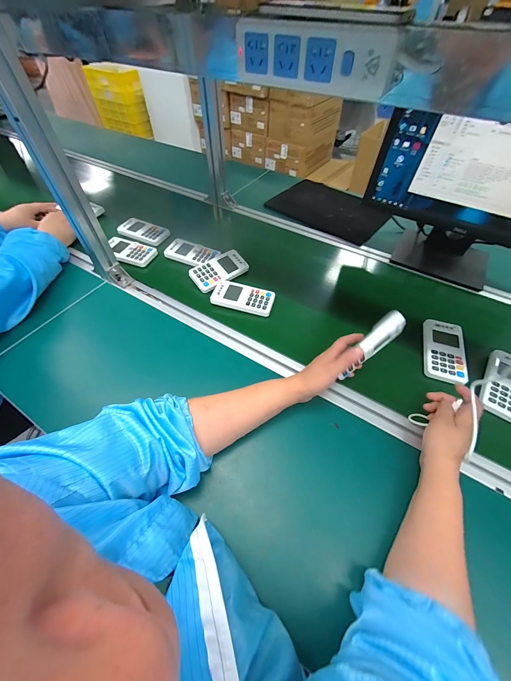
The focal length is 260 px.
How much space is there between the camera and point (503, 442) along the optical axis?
44.8cm

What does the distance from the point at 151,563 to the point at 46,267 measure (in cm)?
62.3

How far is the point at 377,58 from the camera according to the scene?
0.28 m

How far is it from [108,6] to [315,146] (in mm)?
1996

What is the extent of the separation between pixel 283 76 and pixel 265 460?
0.53m

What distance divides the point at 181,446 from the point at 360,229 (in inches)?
32.20

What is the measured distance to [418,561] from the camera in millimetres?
311

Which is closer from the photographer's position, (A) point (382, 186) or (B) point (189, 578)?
(B) point (189, 578)

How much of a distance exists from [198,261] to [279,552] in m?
0.61

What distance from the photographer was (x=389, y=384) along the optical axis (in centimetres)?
57.1

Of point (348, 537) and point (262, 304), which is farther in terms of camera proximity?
point (262, 304)

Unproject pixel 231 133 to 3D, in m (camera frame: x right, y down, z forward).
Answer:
(-0.188, -1.603, 2.043)

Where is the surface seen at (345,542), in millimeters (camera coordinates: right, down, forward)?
(119, 267, 349)

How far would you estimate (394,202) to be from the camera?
2.186 feet

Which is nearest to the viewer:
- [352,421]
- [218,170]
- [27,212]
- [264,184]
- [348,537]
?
[348,537]

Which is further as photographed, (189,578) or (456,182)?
(456,182)

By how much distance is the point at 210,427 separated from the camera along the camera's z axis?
378 millimetres

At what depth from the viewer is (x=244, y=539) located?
35.2 cm

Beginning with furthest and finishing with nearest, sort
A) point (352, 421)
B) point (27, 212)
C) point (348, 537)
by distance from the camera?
point (27, 212) → point (352, 421) → point (348, 537)

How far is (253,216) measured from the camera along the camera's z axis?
87.1 cm

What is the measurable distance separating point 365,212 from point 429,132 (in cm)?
29.6

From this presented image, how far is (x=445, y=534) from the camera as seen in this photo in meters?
0.32

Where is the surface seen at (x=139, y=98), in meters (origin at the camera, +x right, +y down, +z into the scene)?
(-0.917, -1.916, 2.088)
